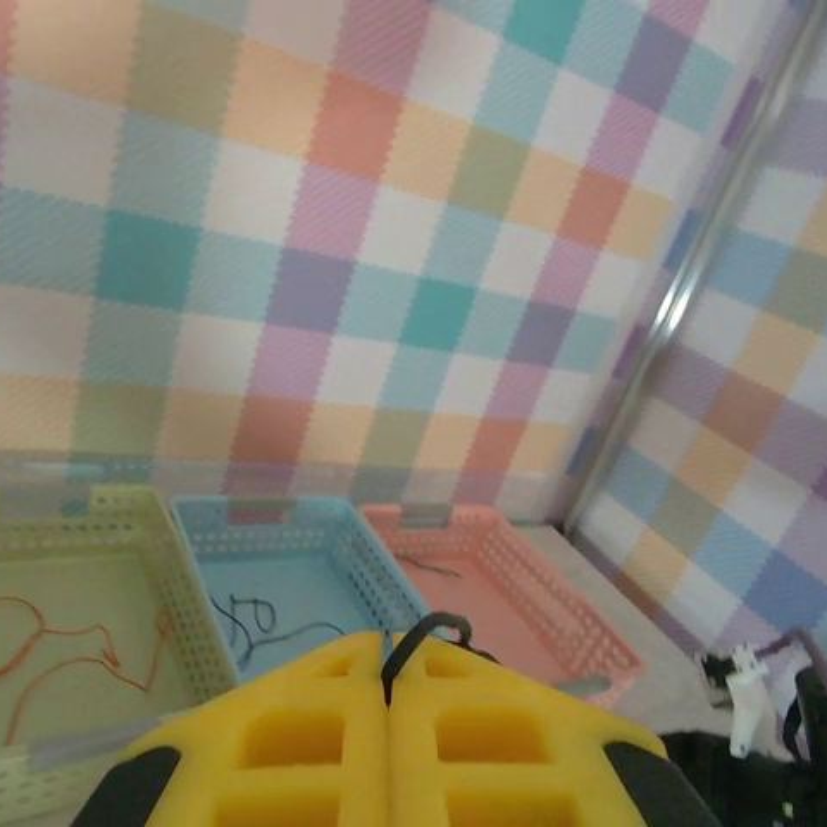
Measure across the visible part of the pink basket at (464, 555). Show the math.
Real size ~ 30.8 cm
Edges: (410, 506), (612, 704)
Apparent size = sqrt((612 - 410)**2 + (704 - 506)**2) = 283 px
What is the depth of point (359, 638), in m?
0.09
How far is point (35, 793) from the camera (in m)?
0.43
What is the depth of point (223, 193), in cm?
65.6
